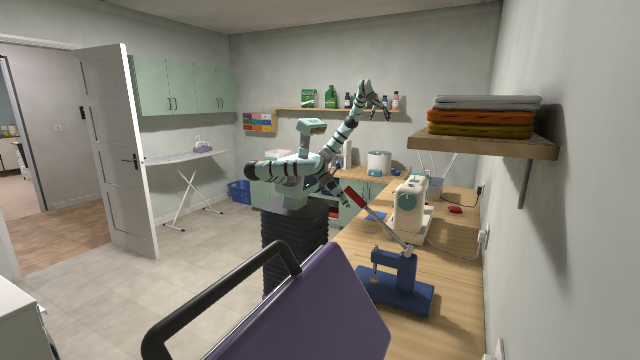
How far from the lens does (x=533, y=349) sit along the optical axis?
41.0cm

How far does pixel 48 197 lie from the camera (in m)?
4.066

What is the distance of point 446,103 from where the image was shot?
20.57 inches

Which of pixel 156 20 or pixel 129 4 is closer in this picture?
pixel 129 4

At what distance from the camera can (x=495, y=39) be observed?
282.0cm

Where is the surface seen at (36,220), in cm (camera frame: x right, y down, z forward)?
(-374.0, 53.4, 378.5)

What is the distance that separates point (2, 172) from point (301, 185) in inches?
316.85

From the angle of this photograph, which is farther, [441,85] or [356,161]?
[356,161]

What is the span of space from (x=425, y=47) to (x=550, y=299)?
328.5cm

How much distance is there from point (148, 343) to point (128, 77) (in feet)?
9.047

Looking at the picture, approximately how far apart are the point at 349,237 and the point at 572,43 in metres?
1.138

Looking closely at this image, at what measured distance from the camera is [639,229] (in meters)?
0.213

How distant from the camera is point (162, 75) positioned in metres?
3.152

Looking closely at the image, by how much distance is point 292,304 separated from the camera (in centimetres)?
44.1

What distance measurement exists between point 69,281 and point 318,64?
3461 mm

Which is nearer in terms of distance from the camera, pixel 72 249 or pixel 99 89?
pixel 99 89

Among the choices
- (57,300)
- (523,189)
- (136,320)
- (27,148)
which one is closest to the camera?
(523,189)

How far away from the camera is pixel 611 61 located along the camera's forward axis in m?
0.298

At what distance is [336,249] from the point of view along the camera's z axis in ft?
1.938

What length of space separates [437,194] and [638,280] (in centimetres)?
180.2

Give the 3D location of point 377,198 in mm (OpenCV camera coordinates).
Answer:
(401, 129, 2001)

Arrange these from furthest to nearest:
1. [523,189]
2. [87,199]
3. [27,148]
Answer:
[87,199], [27,148], [523,189]

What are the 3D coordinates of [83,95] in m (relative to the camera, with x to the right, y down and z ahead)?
(-2.273, -0.812, 2.758)
